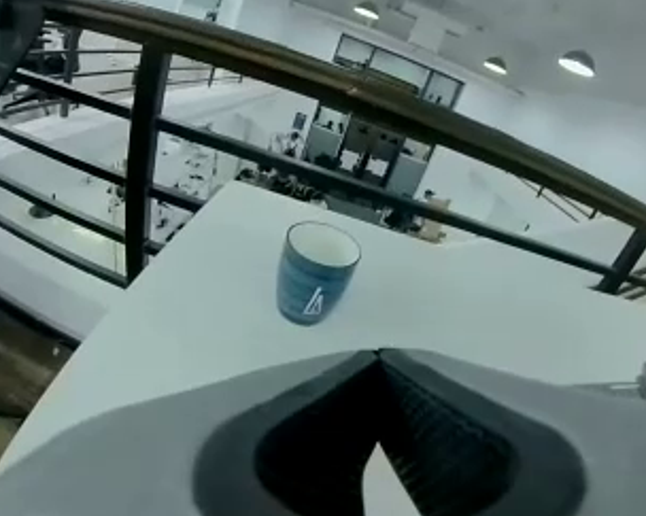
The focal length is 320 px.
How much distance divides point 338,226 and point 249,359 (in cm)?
31.7

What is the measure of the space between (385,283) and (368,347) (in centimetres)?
13.2

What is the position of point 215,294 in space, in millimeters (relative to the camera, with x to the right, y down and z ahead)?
(-116, 40, 351)

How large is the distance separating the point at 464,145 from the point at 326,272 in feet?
1.580

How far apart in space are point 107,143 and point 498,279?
2775 millimetres

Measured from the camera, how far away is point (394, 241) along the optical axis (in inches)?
22.98

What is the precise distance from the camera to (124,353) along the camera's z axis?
0.263 m

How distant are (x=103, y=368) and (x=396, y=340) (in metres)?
0.294

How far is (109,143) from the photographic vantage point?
2.261 metres

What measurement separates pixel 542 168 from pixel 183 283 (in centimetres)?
72.0

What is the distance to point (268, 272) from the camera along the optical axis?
16.01 inches

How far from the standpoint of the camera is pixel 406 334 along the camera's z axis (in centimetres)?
38.8

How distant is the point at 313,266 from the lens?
0.303 metres

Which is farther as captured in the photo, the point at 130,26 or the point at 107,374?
the point at 130,26

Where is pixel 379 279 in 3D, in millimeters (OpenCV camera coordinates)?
(82, 32, 469)

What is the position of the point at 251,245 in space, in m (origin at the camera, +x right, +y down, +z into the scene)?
(-0.097, -0.016, 0.440)

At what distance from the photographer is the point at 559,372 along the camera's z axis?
39.8 centimetres

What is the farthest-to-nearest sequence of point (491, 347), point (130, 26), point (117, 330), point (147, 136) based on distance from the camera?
point (147, 136), point (130, 26), point (491, 347), point (117, 330)

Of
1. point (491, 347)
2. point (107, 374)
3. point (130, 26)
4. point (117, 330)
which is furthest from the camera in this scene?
point (130, 26)

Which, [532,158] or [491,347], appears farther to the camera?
[532,158]

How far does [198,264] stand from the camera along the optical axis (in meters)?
0.378

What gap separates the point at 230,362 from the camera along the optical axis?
11.54 inches

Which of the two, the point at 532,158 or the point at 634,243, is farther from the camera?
the point at 634,243
